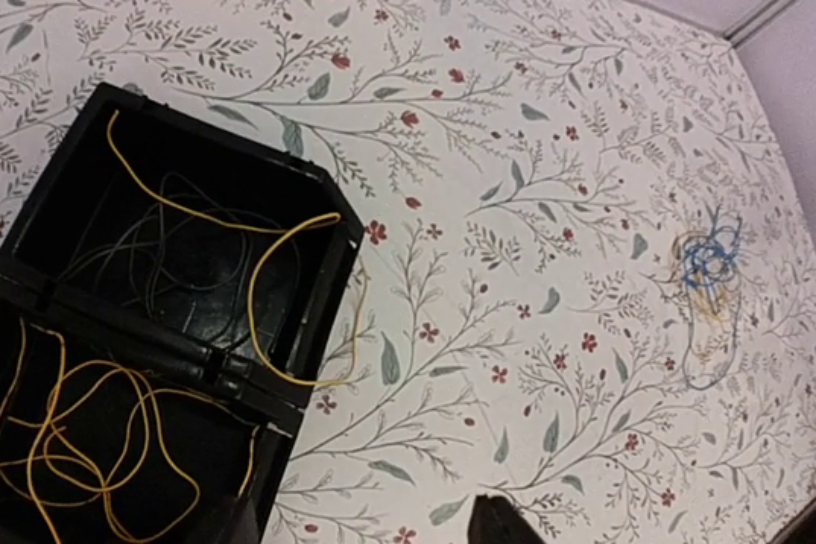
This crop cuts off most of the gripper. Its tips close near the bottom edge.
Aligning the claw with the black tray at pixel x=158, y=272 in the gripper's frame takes 13 cm to the left and 5 cm down.
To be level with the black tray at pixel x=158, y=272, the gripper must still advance 21 cm.
